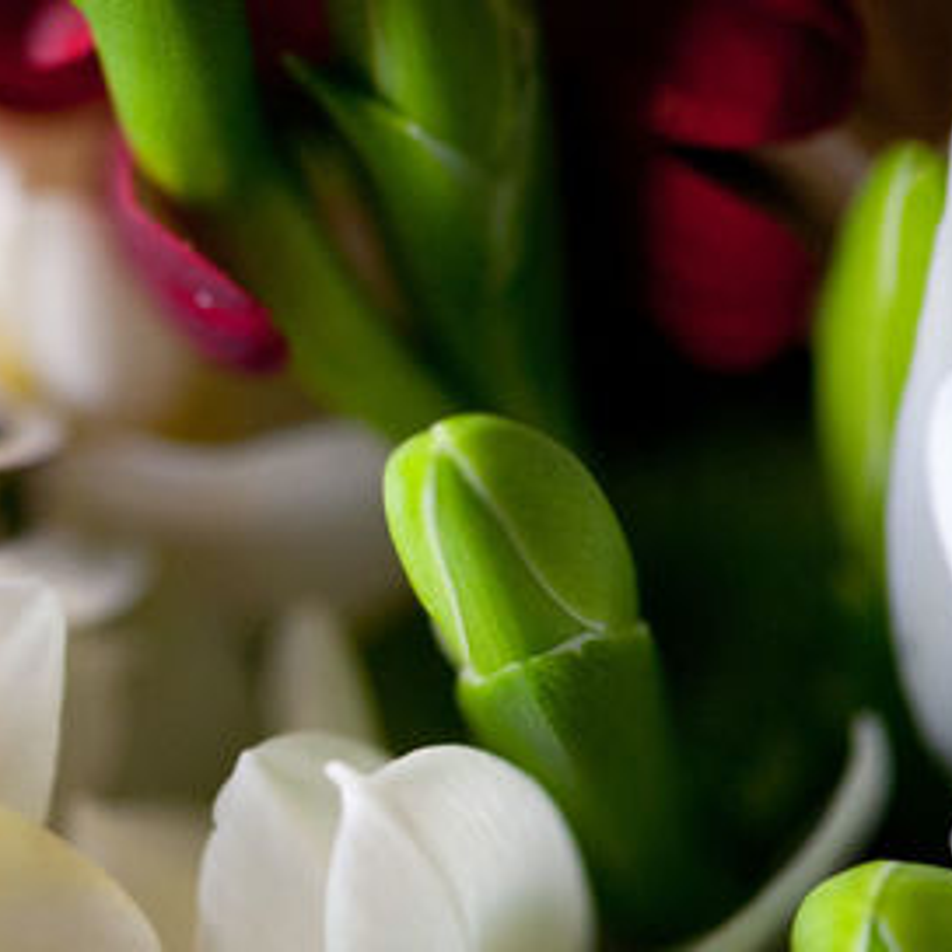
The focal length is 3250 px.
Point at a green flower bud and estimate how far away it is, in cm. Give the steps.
Location: (558, 652)
Edge pixels: (446, 421), (684, 932)
Apparent size = sqrt((684 - 446)^2 + (932 - 421)^2) = 564 px
Actual size ≈ 1.5 cm
Distance = focal length * actual size / apparent size = 3250 * 1.5 / 564 = 8.6 cm
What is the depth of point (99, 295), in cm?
11.9
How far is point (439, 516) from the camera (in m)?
0.086
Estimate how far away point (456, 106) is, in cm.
9.3
